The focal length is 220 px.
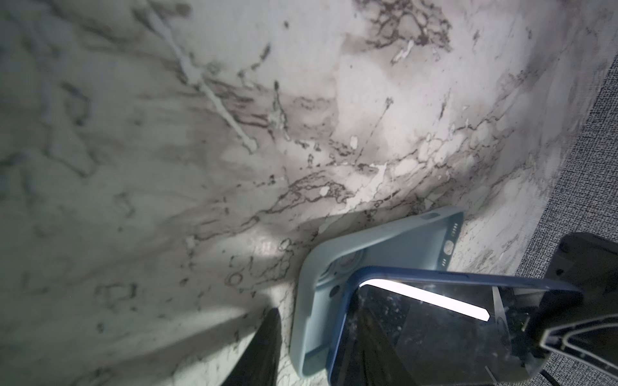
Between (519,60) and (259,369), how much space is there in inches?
9.65

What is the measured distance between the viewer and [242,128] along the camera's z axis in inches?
2.61

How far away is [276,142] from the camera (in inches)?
2.91

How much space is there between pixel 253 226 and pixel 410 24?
10.2cm

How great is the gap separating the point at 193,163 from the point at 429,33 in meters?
0.114

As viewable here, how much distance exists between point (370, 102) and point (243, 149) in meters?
0.058

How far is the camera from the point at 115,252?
58 millimetres

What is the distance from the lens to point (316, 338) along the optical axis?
117mm

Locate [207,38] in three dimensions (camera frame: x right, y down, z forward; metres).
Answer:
(-0.028, -0.038, 0.055)

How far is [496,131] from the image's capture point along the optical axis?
180 millimetres

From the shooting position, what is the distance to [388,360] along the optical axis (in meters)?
0.066

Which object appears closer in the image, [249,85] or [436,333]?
[249,85]

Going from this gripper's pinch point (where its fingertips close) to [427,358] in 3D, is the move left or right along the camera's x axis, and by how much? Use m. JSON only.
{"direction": "right", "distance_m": 0.061}

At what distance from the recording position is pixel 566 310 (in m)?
0.128

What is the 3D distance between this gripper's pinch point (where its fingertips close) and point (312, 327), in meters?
0.021

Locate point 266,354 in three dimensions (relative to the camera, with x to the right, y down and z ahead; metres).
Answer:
(-0.016, 0.046, 0.068)

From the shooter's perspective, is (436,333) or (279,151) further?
(436,333)

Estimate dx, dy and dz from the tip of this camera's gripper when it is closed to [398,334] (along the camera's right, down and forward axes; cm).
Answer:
(4.3, 1.5, 1.7)

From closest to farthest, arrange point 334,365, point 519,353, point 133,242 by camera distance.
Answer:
point 133,242, point 334,365, point 519,353

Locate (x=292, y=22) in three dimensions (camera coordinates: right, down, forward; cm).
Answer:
(-0.7, -5.0, 6.5)

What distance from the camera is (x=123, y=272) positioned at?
0.060 metres

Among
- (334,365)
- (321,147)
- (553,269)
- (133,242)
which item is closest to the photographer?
(133,242)

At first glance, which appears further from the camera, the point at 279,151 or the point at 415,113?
the point at 415,113

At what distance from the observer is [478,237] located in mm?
246

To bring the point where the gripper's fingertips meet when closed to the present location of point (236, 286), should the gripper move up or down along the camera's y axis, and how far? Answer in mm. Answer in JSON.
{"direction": "up", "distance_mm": 19}

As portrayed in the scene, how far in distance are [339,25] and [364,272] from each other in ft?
0.306

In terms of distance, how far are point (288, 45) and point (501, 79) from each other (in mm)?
173
